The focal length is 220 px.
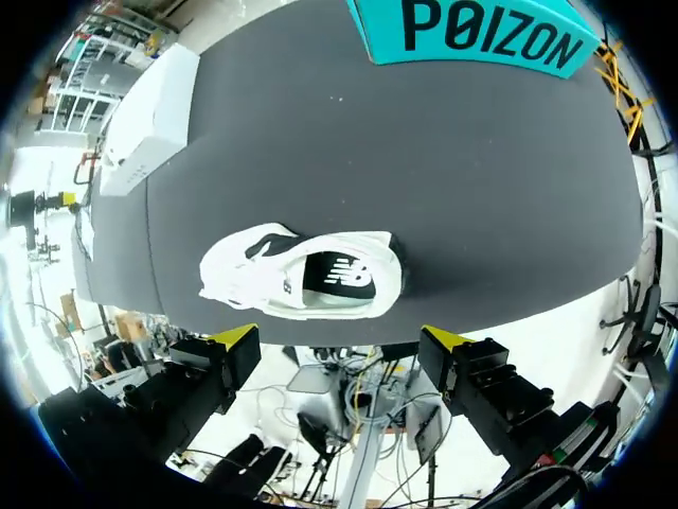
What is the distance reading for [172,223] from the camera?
1.230 feet

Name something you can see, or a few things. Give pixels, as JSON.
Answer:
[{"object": "shoe", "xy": [302, 275]}, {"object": "teal box", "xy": [478, 33]}]

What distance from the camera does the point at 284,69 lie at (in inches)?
11.05

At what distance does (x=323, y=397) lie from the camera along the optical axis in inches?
32.95

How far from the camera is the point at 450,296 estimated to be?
266 mm

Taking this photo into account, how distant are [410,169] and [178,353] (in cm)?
28.5

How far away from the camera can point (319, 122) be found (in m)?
0.279

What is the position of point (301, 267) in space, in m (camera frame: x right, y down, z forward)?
(-0.039, 0.017, 0.218)

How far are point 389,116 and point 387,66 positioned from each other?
0.308ft

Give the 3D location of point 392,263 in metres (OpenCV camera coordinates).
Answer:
(0.045, 0.012, 0.193)

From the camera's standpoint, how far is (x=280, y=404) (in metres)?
1.319

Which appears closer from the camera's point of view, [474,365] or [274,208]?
[474,365]

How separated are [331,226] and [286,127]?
16.5 centimetres

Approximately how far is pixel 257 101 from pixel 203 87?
0.197 m

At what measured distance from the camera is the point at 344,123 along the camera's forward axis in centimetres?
27.1

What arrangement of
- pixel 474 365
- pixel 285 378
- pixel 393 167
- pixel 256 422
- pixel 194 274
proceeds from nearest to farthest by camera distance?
pixel 474 365, pixel 393 167, pixel 194 274, pixel 285 378, pixel 256 422

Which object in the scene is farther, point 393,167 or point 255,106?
point 255,106

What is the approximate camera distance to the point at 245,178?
0.317m
